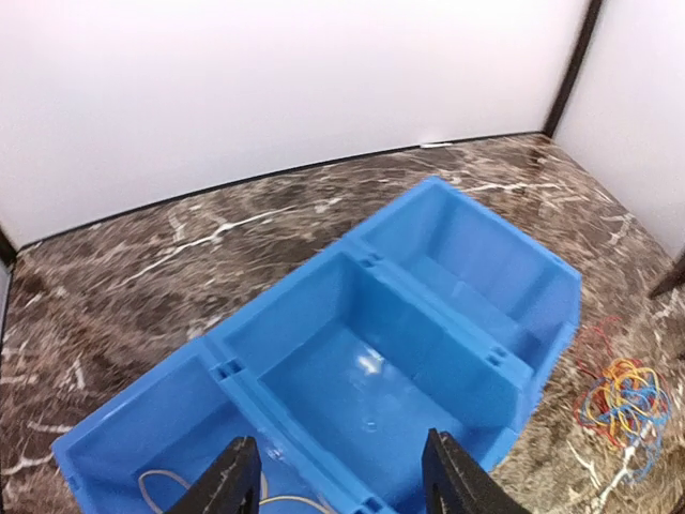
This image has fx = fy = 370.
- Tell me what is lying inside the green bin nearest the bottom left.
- The bin at the bottom left is blue, not green, and it has a thin, pale, string-like loop in it.
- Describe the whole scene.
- A row of three blue open-topped bins runs diagonally across a dark brown surface with pale veins, with plain white panels behind and to the right. A tangle of red, yellow and blue strands lies to the right of the bins, and a pale strand curves through the bin at the lower left. Two black ribbed gripper fingers reach in from the bottom edge.
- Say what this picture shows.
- Three open blue plastic bins sit in a row on a dark marbled surface, with a tangle of colourful thin strands off to the right.
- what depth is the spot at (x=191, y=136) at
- 49.1 centimeters
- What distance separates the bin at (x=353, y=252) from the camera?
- 32.6 centimeters
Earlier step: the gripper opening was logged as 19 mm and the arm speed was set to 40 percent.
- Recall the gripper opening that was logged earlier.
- 19 mm
